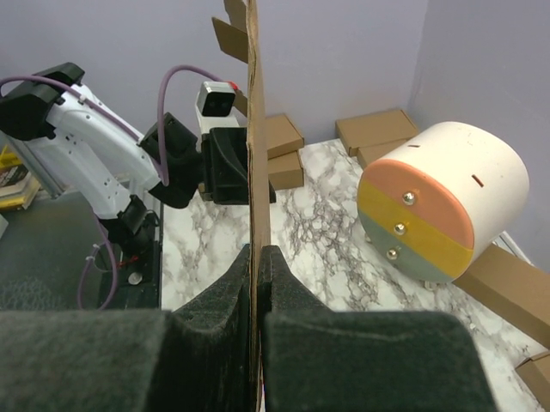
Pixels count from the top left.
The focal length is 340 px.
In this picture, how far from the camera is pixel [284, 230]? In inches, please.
30.7 in.
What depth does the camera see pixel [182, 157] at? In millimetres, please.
500 mm.
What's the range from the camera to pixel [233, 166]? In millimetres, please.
423 mm.
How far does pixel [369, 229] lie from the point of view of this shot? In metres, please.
0.677 m.
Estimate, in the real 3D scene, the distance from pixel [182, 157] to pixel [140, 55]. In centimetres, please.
41.2 cm.
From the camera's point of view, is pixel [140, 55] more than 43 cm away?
Yes.
